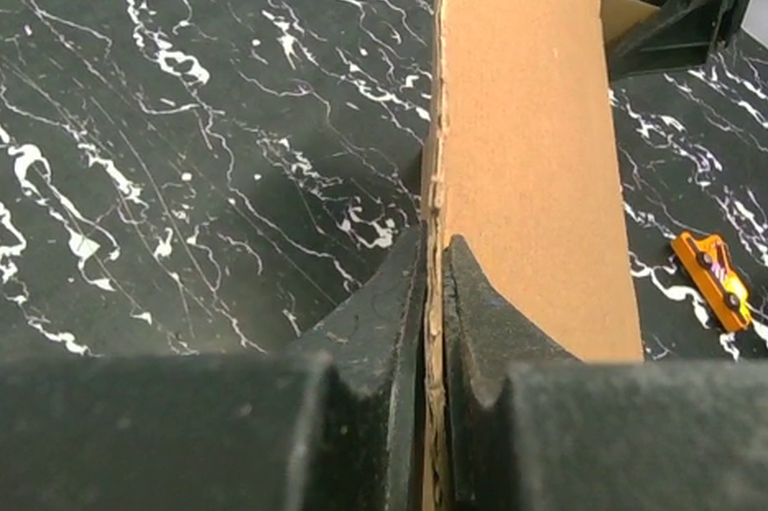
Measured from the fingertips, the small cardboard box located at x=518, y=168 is 6.9 cm away.
